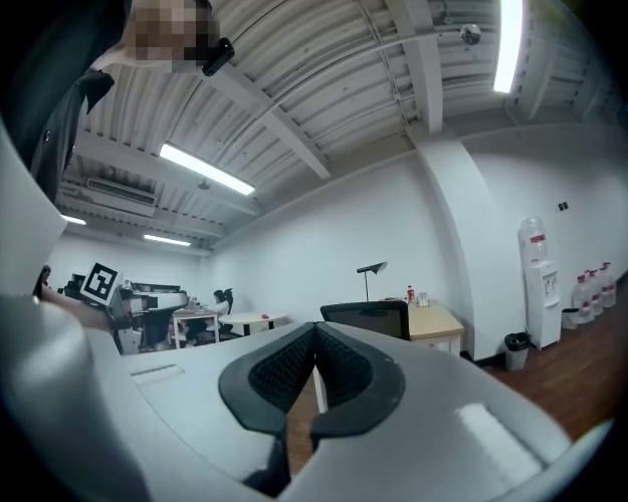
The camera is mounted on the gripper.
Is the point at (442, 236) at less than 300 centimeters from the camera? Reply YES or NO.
YES
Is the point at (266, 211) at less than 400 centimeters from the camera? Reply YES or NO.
YES
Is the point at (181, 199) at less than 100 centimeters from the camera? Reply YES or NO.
NO
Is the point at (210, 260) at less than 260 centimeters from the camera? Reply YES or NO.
NO
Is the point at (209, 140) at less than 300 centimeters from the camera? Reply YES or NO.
YES
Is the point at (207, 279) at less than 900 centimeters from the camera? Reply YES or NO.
YES
